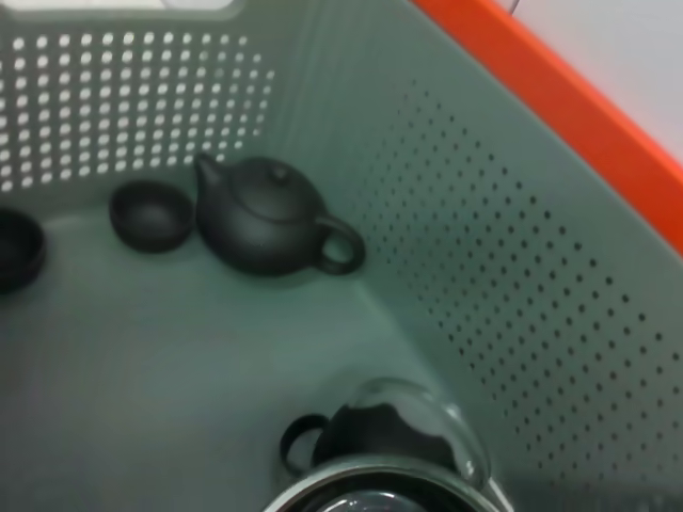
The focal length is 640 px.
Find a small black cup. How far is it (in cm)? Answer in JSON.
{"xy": [152, 216], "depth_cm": 38.2}
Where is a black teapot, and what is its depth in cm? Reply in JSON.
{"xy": [267, 219], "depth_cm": 37.2}
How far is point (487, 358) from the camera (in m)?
0.343
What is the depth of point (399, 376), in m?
0.382
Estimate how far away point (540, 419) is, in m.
0.324
